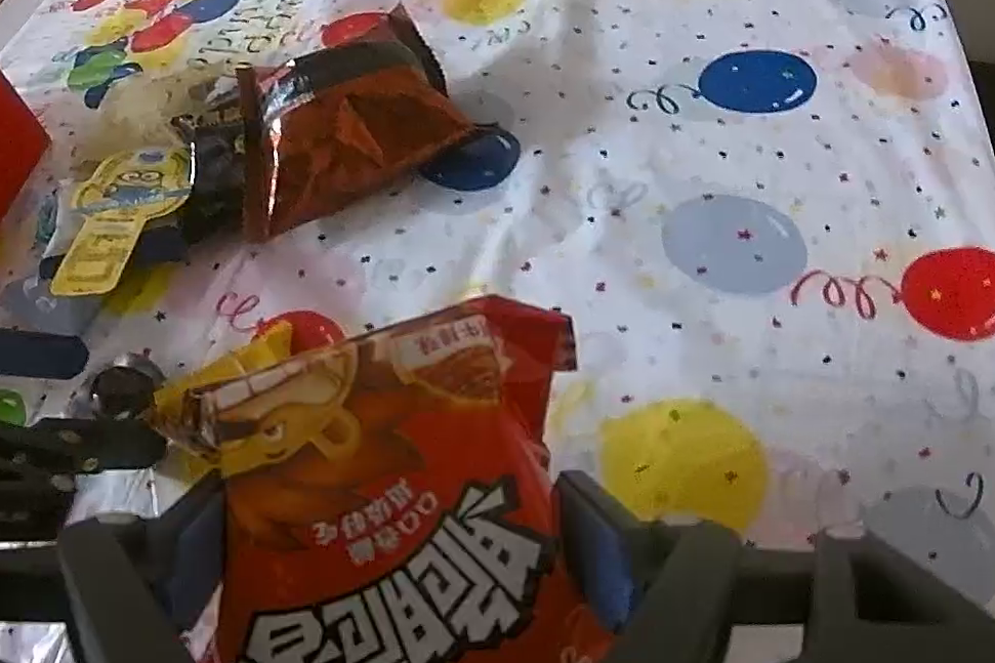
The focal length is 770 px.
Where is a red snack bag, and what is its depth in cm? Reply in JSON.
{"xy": [392, 537], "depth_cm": 12.2}
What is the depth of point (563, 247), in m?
0.267
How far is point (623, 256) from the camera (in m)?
0.257
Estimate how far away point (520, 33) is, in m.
0.347
